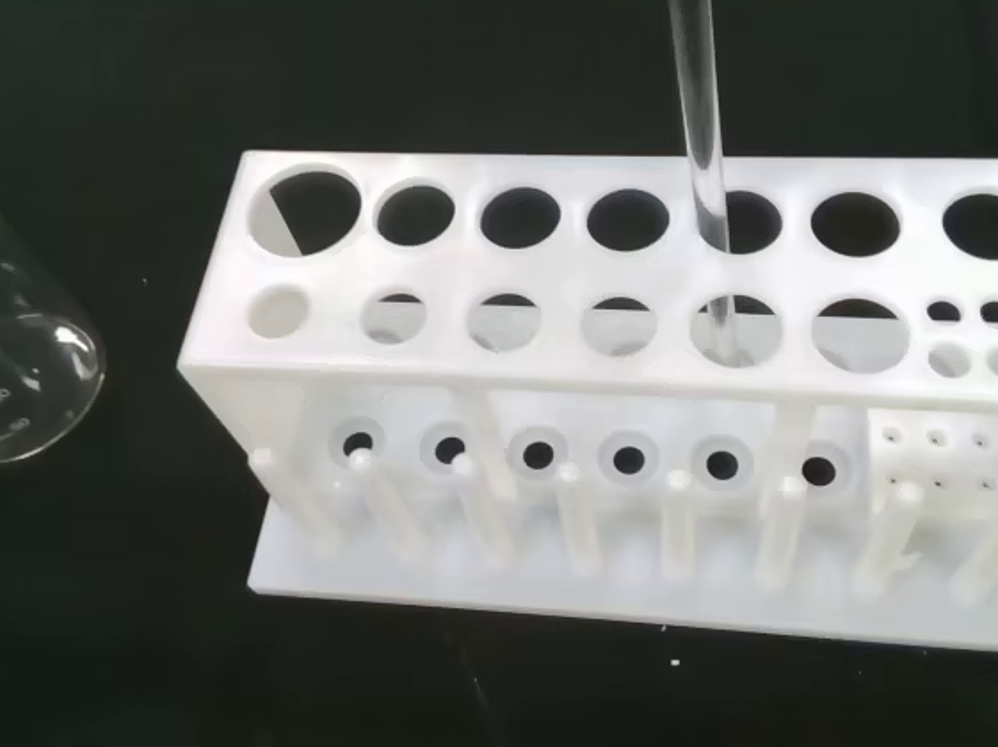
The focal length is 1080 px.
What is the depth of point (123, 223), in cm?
41.6
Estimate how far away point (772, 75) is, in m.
0.42
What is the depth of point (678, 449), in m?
0.34
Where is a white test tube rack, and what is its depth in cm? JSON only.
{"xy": [536, 452], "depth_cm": 34.5}
